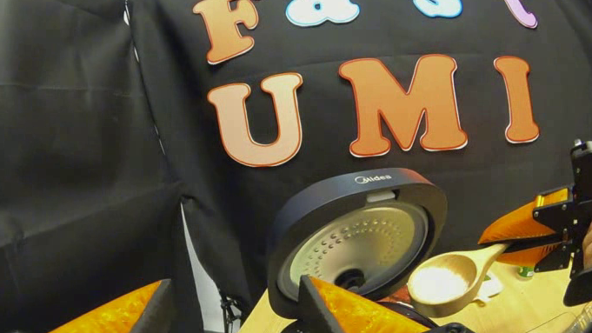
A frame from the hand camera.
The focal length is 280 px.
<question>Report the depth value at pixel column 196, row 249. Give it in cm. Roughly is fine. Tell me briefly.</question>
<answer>106 cm, roughly.</answer>
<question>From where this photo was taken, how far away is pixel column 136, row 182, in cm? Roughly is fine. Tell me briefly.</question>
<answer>Depth: 78 cm.</answer>
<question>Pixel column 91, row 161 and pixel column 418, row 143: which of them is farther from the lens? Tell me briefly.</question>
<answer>Pixel column 418, row 143, by depth.</answer>
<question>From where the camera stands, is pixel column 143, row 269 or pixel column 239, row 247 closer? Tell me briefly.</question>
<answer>Pixel column 143, row 269.</answer>
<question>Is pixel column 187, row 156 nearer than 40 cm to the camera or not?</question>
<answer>No.</answer>
